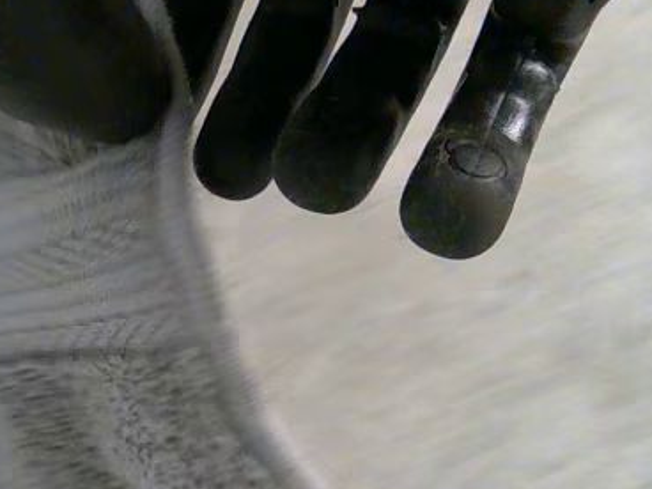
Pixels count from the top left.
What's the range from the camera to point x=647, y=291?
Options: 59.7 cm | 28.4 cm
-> 59.7 cm
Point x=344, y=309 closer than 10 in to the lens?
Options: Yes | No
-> No
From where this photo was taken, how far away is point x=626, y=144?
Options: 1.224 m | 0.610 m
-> 0.610 m
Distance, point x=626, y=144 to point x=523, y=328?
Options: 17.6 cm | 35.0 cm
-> 17.6 cm
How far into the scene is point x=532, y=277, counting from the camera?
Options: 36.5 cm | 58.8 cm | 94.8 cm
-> 58.8 cm
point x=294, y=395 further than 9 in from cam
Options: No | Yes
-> Yes
